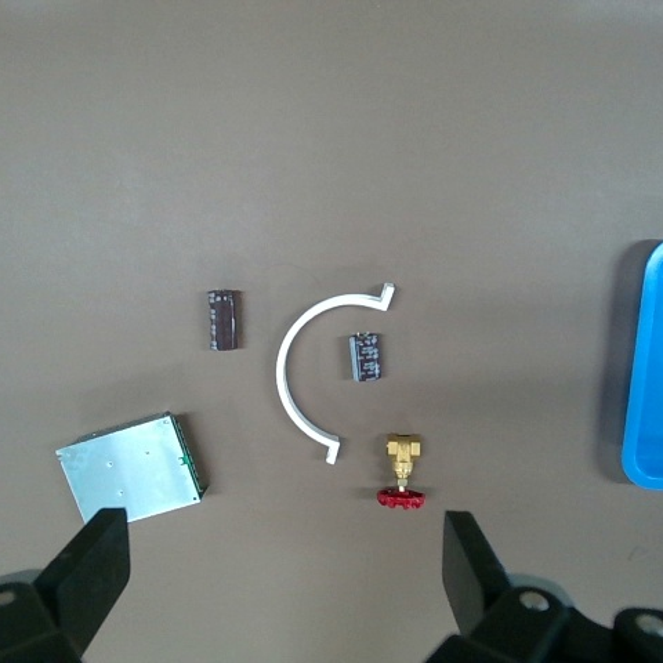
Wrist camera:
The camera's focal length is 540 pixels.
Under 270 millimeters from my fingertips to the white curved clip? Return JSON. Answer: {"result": false}
